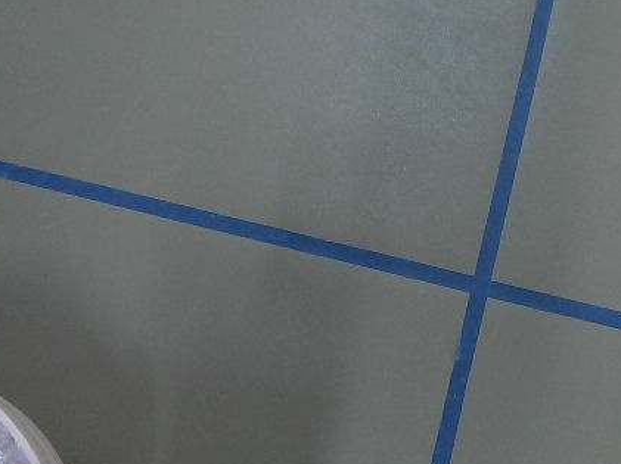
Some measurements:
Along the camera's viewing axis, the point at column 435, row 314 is 387 millimeters out.
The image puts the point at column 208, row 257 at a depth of 402 millimeters.
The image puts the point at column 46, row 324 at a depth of 398 millimeters.
